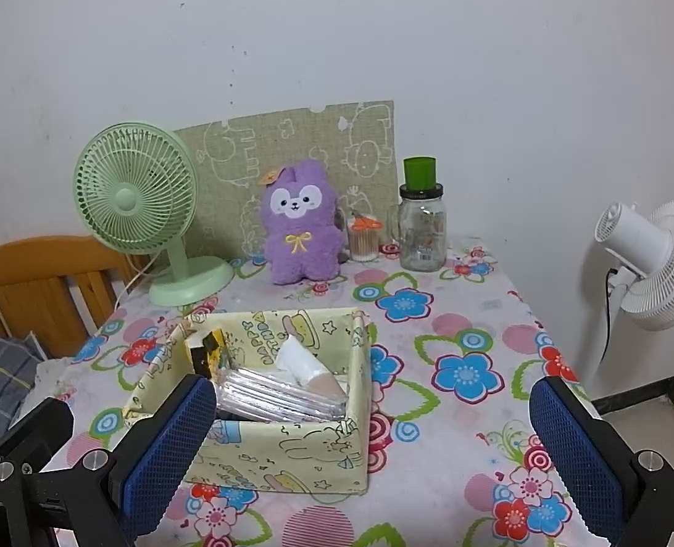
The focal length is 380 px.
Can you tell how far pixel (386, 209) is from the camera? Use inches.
28.8 inches
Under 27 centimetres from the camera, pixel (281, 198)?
no
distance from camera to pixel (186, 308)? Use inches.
24.2 inches
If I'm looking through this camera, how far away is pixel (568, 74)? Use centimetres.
58.4 centimetres
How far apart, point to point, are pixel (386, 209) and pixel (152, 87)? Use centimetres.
54.0 centimetres
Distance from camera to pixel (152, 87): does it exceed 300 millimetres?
yes
